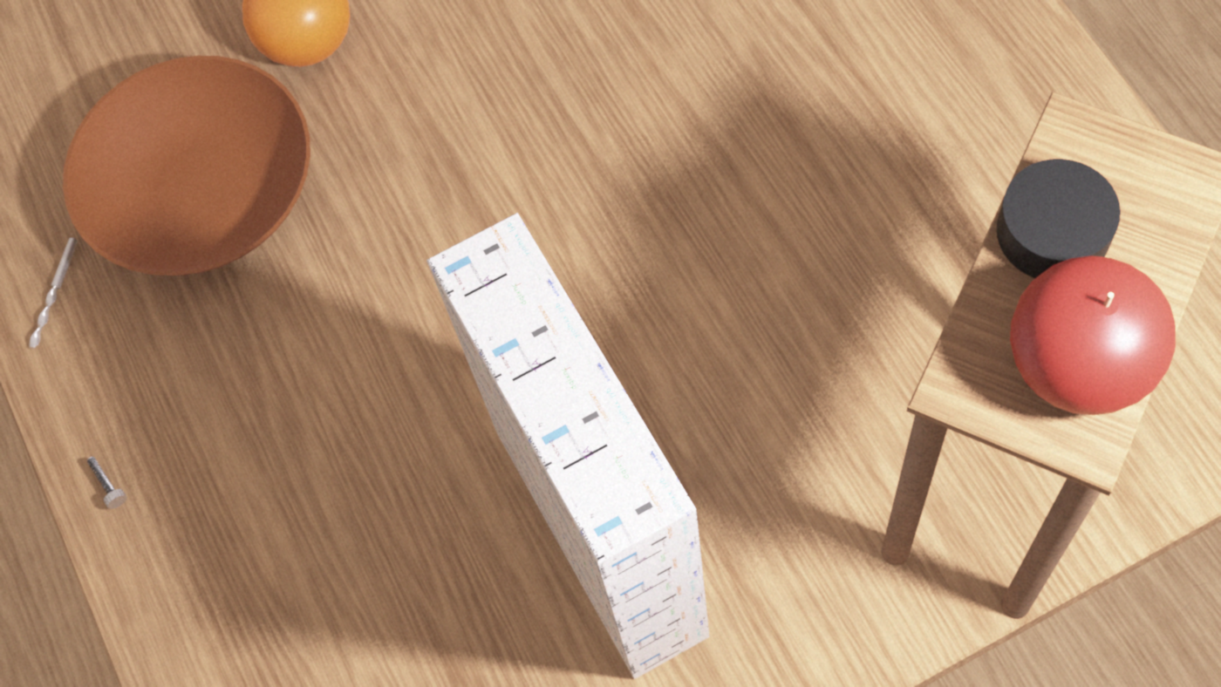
Is the bowl @ (187, 166) located more distant from the camera compared to the cap @ (1056, 215)? Yes
Depth estimate for the box @ (577, 444), please. 827 mm
Is it more than 2000 mm from the camera to pixel (253, 358)? No
Please tell me the depth of pixel (1021, 128) as seen from the camera. 1181 mm
Looking at this photo, what's the depth of pixel (433, 651)? 1063 mm
Distance of pixel (1187, 340) relative to the cap @ (1056, 215)? 356 mm
How far is the bowl @ (187, 166) away from pixel (1142, 122)? 693 mm
